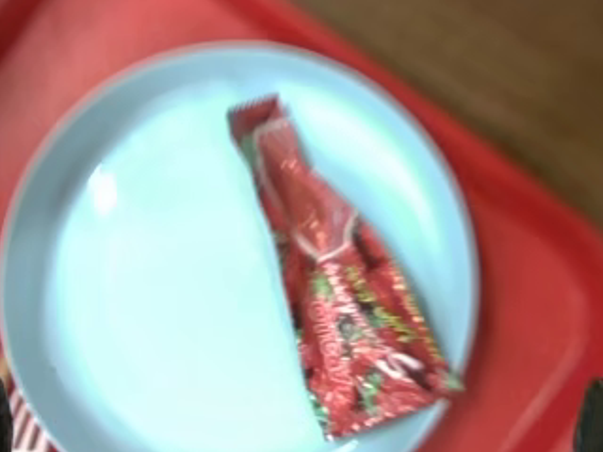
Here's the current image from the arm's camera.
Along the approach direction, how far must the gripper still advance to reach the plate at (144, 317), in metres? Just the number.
0.132
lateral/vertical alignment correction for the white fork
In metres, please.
left 0.105 and down 0.126
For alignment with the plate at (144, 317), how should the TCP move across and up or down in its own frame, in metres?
left 0.061 and down 0.082
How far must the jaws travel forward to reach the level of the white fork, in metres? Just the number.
0.105
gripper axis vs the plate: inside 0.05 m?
no
